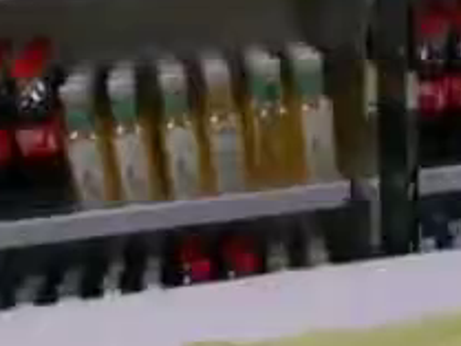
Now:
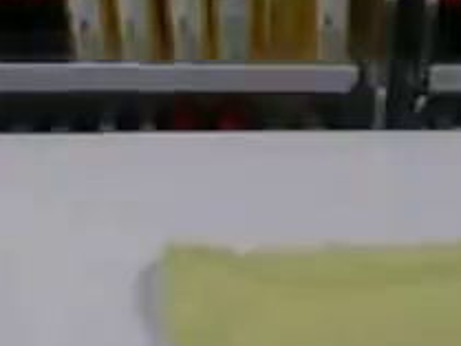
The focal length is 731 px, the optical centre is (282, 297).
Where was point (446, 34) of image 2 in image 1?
[429, 140]
